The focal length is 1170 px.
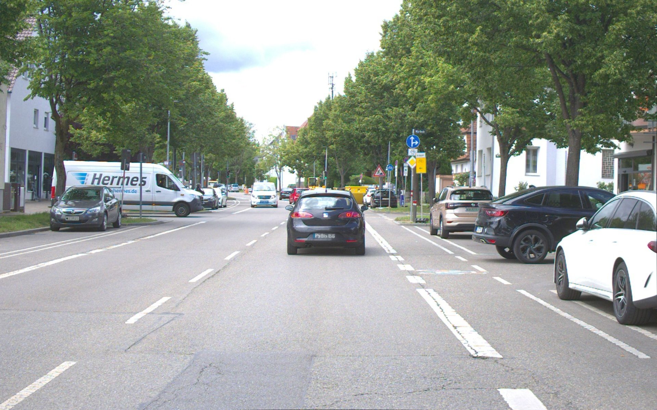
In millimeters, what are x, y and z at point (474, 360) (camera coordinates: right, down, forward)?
(1296, 1391, 10296)

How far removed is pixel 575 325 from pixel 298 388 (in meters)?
5.05

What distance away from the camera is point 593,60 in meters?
28.9

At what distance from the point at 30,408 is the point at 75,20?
37233mm

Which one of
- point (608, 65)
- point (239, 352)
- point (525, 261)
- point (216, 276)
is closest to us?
point (239, 352)

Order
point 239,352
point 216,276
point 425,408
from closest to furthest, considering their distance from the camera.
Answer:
point 425,408 → point 239,352 → point 216,276

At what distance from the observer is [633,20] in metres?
27.6

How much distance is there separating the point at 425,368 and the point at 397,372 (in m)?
0.31

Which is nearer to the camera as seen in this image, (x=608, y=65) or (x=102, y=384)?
(x=102, y=384)

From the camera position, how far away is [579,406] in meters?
8.22

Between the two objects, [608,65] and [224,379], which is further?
[608,65]

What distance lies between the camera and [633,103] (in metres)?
28.9

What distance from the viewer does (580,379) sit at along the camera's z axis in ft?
30.5

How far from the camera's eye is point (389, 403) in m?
8.27

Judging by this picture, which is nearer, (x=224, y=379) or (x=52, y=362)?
(x=224, y=379)

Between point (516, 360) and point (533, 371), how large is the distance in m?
0.44

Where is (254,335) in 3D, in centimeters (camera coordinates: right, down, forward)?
(-73, 136, 1190)

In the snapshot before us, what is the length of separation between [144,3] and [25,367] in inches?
1449

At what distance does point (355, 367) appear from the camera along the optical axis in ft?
32.3

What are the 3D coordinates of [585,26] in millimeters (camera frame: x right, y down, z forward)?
(6417, -4295, 29016)

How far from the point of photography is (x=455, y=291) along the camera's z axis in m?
17.1

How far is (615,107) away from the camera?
2918 centimetres

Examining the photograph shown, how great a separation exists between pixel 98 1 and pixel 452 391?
35.7 metres
